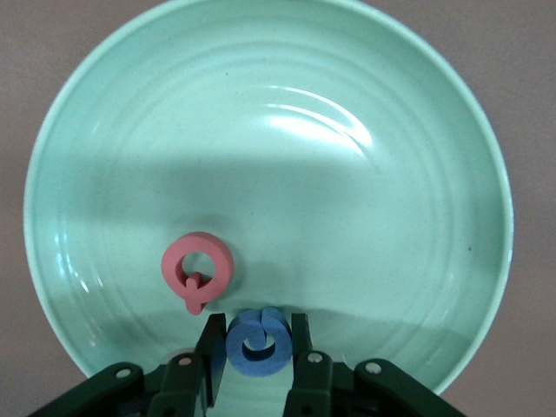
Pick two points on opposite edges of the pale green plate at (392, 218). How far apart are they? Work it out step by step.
True span: about 19.1 cm
Edges: (26, 178), (511, 203)
Span in pixels = sqrt((511 - 26)^2 + (203 - 178)^2) = 486 px
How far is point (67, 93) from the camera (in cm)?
12.8
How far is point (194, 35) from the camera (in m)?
0.13
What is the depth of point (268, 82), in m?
0.14
